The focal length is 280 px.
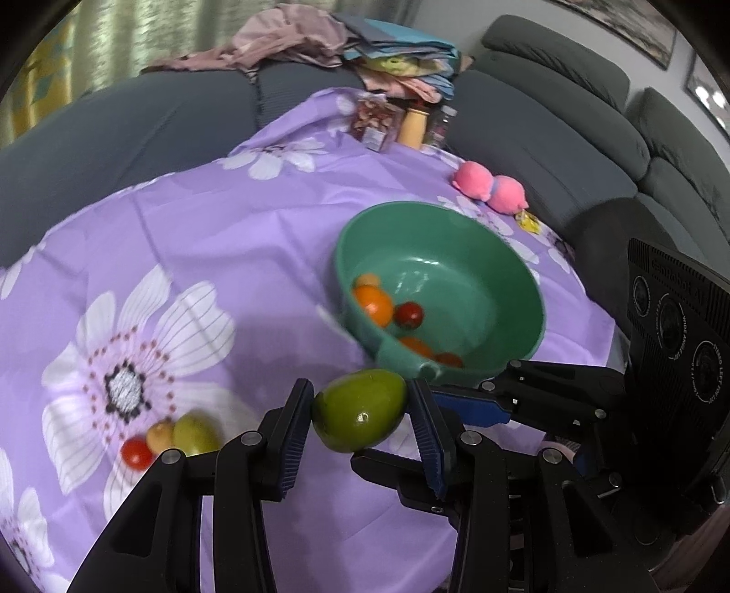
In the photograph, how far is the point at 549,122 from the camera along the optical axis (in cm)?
51.8

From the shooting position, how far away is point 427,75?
1.851 feet

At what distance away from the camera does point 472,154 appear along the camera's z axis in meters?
0.639

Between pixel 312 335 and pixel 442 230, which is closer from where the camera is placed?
pixel 312 335

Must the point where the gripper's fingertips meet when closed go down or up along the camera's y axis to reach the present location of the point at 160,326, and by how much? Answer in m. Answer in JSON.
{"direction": "up", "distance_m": 0.024}

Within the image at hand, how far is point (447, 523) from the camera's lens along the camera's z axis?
148 millimetres

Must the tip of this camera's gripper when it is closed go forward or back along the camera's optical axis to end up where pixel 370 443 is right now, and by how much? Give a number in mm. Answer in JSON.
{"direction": "back", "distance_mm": 29}

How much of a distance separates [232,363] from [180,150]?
17.78 inches

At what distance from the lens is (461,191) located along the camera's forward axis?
55.1 cm

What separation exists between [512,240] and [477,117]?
403 millimetres

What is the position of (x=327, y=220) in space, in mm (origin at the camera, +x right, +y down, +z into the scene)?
(-46, -118, 342)

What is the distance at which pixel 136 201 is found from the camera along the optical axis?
0.305 metres

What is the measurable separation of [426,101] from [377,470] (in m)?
0.792

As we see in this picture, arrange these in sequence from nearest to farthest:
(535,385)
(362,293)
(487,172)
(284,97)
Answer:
1. (535,385)
2. (362,293)
3. (284,97)
4. (487,172)

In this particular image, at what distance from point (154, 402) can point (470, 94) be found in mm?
951

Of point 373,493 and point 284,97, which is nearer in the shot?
point 373,493

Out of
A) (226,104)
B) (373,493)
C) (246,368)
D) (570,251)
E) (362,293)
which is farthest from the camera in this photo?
(570,251)

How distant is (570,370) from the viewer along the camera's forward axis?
0.123 m

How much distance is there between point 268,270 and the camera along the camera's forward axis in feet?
0.822

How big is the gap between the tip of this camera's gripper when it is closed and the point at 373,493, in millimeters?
104

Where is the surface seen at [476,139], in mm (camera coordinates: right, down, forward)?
(303, -468, 609)

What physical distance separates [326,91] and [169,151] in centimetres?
34.0

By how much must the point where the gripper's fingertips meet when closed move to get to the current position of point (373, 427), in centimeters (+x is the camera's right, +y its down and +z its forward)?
(0.4, 0.8, -3.1)

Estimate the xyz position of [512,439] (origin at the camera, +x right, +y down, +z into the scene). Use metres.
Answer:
(0.143, 0.121, 0.225)

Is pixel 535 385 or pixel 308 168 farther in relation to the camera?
pixel 308 168

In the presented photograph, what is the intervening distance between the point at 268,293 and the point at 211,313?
0.053m

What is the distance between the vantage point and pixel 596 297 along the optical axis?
509 millimetres
